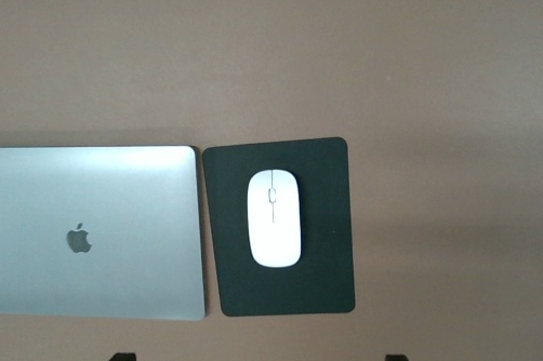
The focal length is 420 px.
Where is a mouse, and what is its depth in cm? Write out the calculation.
Pixel: (273, 188)
Edges: (272, 169), (275, 267)
Span in pixels = √((275 - 272)² + (267 - 169)²) = 98 px
True span ≈ 11.4 cm
Depth = focal length × true span / span in pixels = 420 × 11.4 / 98 = 48.9 cm
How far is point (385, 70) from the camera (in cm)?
44.0
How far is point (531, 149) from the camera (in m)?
0.446
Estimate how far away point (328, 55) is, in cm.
44.2
